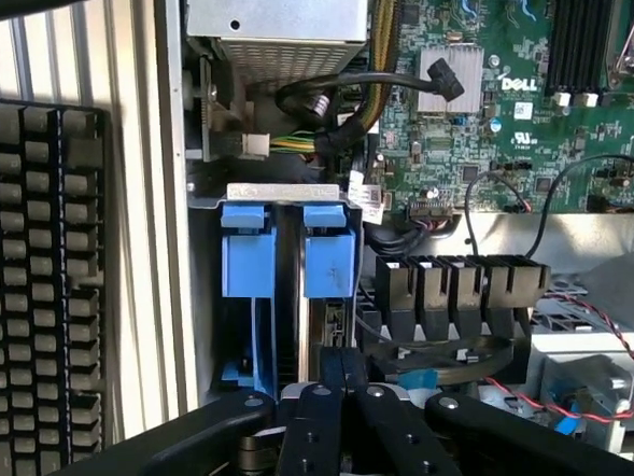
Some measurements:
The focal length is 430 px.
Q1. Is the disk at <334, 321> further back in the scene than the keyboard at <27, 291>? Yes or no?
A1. no

